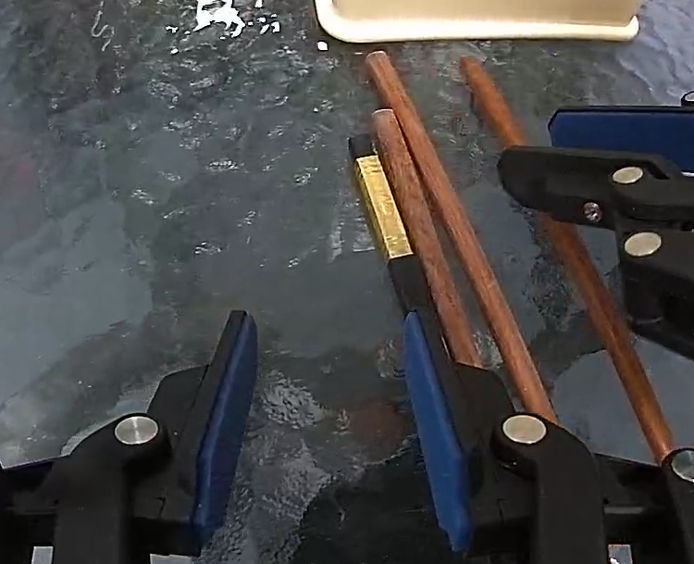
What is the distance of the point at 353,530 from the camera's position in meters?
0.122

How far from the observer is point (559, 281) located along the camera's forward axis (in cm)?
15.0

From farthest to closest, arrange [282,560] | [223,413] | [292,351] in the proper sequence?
[292,351], [282,560], [223,413]

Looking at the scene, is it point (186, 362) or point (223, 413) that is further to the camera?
point (186, 362)

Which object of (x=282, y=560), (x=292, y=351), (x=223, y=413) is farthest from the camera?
(x=292, y=351)

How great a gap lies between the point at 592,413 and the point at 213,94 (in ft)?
0.484

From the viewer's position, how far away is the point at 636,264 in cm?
8.4

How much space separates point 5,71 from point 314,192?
128 millimetres

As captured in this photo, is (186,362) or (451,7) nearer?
(186,362)

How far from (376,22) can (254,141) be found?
0.061 meters

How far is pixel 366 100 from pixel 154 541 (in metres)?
0.144

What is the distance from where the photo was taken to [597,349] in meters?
0.142

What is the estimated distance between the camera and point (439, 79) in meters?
0.179

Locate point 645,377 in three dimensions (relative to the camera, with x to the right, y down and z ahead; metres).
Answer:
(0.079, 0.029, 0.137)

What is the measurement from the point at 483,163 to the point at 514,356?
0.203ft

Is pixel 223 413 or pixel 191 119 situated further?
pixel 191 119

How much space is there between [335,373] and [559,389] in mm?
57

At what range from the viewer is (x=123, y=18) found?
0.611ft

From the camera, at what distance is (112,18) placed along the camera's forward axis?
0.186m

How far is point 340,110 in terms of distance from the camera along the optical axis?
17.2 cm

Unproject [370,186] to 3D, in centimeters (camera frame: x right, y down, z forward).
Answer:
(0.6, -2.6, 15.4)

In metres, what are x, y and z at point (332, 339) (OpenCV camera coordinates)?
(-0.003, 0.014, 0.141)

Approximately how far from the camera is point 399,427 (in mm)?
133
